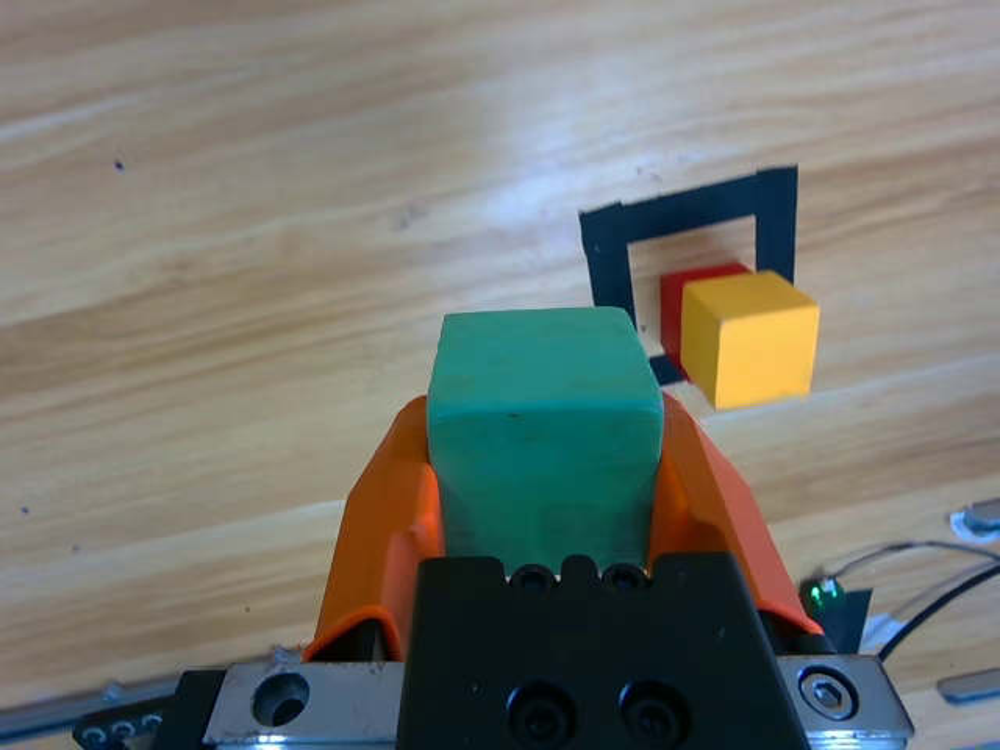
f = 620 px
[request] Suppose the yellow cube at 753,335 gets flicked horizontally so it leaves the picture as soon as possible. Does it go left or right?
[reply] Right
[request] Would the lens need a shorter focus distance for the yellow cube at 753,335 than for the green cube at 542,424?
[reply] No
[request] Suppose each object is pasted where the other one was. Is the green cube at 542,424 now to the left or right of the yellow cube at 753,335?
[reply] Right
